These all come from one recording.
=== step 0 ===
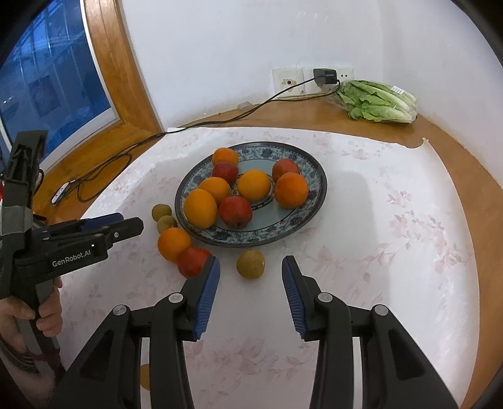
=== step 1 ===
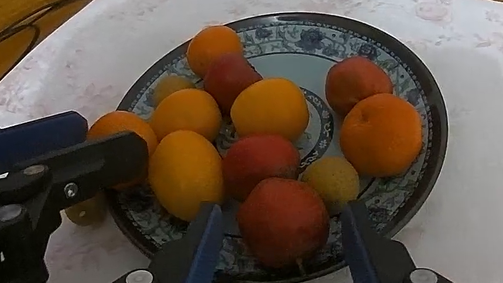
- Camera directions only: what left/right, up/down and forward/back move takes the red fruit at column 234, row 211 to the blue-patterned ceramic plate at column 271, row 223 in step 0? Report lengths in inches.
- right by 1.4 inches, down by 0.5 inches, forward by 0.7 inches
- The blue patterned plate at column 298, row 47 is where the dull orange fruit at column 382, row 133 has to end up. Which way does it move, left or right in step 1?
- left
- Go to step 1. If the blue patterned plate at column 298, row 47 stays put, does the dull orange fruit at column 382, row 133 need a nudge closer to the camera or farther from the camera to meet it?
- farther
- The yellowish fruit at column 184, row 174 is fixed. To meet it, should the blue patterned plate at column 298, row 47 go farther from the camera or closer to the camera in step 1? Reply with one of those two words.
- closer
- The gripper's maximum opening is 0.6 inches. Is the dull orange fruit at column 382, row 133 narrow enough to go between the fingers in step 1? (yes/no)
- no
